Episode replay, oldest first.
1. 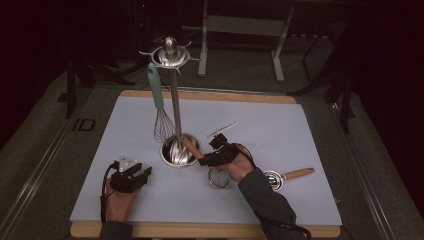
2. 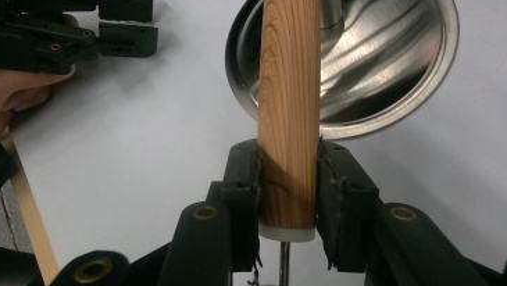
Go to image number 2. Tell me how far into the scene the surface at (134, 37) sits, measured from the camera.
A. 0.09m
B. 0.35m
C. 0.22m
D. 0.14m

C

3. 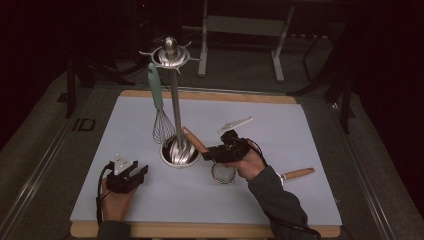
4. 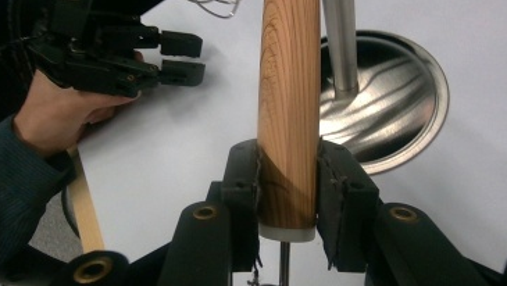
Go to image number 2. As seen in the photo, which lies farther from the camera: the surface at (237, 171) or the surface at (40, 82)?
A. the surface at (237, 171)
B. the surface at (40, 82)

B

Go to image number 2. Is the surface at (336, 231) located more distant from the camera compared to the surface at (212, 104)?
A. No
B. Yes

A

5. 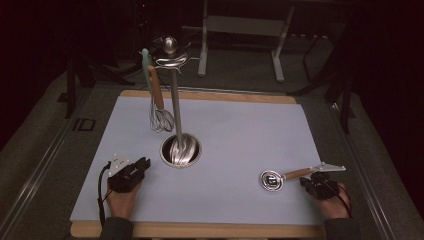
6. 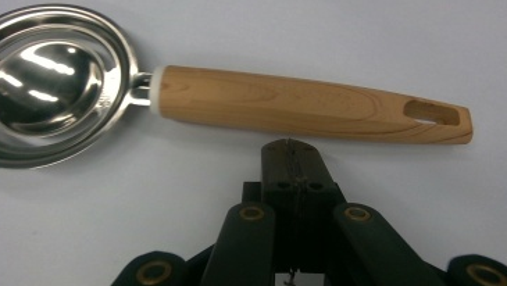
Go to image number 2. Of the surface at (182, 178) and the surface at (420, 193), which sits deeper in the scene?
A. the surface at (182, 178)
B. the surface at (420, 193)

A

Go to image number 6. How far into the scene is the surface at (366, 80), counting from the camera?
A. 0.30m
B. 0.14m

B

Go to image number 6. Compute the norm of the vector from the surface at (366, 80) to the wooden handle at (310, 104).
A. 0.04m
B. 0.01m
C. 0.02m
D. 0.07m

A

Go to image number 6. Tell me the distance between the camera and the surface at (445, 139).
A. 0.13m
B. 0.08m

A

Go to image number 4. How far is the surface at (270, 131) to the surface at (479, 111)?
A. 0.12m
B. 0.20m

B

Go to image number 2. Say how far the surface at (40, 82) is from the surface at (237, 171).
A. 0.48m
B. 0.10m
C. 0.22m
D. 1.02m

C

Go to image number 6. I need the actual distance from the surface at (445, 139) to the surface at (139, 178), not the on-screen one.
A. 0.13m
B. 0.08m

A

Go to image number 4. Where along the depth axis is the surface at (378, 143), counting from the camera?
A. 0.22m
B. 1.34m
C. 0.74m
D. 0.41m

A

